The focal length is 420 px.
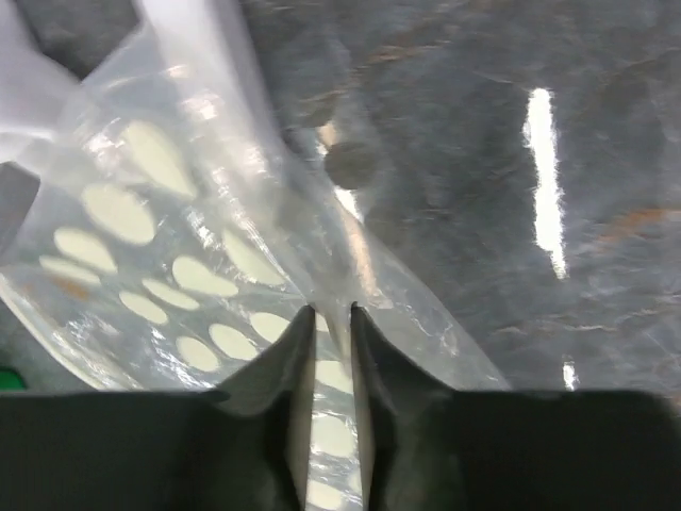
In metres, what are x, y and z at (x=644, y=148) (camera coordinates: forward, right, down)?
(0.141, 0.105, -0.037)

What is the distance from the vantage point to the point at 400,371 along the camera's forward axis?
0.088 m

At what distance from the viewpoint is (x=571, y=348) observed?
184mm

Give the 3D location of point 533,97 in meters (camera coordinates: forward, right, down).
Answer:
(0.145, 0.068, -0.056)

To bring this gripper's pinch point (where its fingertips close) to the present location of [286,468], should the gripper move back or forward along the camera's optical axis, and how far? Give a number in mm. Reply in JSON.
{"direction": "back", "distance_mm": 88}

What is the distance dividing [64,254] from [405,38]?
24.1 cm

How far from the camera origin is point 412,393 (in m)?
0.074

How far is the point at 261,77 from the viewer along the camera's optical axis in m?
0.172

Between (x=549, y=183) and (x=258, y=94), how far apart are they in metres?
0.120

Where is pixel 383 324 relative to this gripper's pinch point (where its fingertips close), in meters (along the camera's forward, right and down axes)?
(0.056, 0.024, 0.013)

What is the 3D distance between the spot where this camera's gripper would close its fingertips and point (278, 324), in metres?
0.087

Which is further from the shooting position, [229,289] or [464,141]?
[229,289]

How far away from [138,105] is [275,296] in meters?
0.109

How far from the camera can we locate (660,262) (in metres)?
0.156

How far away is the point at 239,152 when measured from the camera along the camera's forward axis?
0.577ft

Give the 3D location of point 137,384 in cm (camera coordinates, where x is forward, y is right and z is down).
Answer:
(30.5, -14.8, 9.5)

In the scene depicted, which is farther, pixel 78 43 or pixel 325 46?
pixel 78 43

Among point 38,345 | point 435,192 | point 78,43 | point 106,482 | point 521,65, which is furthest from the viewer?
point 38,345

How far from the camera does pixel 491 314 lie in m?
0.189

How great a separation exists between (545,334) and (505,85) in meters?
0.108

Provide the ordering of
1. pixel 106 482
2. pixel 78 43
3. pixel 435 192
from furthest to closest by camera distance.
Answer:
pixel 78 43
pixel 435 192
pixel 106 482

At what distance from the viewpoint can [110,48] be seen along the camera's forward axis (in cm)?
18.7

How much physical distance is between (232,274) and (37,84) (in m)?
0.126

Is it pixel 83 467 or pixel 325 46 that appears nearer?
pixel 83 467

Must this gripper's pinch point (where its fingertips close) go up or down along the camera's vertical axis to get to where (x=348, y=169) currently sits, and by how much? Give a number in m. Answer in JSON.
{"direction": "up", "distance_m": 0.058}

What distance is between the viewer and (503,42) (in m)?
0.140

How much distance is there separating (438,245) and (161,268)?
15.7 centimetres
